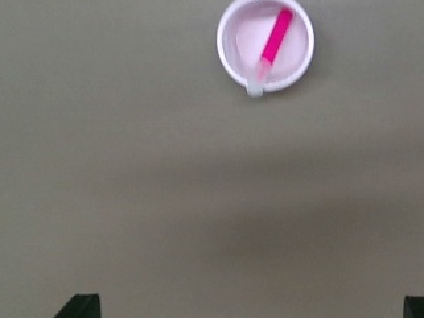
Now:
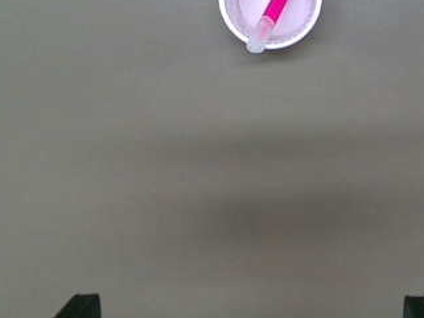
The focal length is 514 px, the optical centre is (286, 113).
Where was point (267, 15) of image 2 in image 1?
[264, 56]
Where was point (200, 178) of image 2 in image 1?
[210, 215]
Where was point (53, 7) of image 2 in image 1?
[61, 61]
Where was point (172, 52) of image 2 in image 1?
[176, 96]
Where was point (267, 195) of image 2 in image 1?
[276, 227]
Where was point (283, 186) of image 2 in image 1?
[290, 217]
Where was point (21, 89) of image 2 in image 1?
[35, 140]
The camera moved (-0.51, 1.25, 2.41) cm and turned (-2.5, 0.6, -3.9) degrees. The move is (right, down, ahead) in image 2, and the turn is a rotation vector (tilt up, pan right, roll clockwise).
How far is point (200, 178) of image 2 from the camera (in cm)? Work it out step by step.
In image 1: (210, 215)
Lens distortion: small
Corrected for the turn = (210, 215) rotated by (2.5, -0.6, 3.9) degrees = (199, 187)
Shift in y = 187 - 178 = 9 px, too small to triangulate
Depth by eye ≈ 57.2 cm
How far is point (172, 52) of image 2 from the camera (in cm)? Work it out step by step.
In image 1: (176, 96)
Lens distortion: small
Corrected for the turn = (176, 96) rotated by (2.5, -0.6, 3.9) degrees = (172, 66)
Shift in y = 66 - 52 = 14 px
Pixels from centre = 66 - 113 = -47 px
Depth = (focal length · move down - pixels from centre · move ahead) / shift = (514 · 1.25 - (-47) · 2.41) / 14 = (642.5 - (-113.27)) / 14 = 755.77 / 14 = 54.0 cm
